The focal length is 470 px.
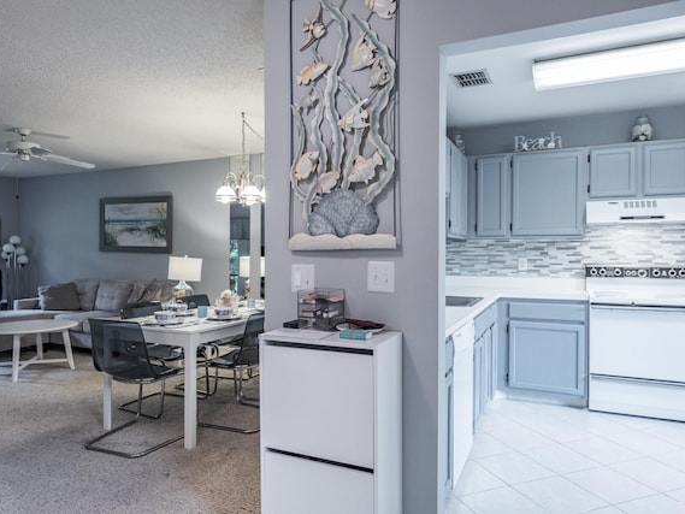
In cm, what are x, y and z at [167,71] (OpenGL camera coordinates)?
(-114, 121, -302)

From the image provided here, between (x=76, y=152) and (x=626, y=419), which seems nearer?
(x=626, y=419)

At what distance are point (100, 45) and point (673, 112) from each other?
4.27 m

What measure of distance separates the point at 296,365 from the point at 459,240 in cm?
309

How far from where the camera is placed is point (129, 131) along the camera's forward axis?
4.53 metres

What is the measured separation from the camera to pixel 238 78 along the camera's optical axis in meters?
3.18

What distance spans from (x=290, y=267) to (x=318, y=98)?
2.33ft

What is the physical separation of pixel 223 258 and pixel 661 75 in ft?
15.3

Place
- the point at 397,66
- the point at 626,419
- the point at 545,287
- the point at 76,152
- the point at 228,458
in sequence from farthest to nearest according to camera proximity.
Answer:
the point at 76,152 → the point at 545,287 → the point at 626,419 → the point at 228,458 → the point at 397,66

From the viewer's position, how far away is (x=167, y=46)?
264 cm

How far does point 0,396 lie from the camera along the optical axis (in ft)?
12.7

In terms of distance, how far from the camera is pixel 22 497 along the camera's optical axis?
2.31 m

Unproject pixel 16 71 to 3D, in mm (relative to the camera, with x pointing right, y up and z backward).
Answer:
(-2111, 1199, -2996)

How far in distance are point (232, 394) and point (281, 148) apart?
2694 mm

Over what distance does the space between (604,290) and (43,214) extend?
771 cm

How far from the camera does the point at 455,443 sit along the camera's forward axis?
91.0 inches

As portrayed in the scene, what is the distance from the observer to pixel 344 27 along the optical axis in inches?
72.5

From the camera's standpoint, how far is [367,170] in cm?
180

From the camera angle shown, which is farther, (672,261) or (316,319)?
(672,261)

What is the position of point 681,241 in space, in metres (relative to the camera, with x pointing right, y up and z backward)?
(2.82, 0.13, -3.88)

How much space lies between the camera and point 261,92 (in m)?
3.44

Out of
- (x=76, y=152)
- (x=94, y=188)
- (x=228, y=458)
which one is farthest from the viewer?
(x=94, y=188)

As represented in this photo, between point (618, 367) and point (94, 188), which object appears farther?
point (94, 188)
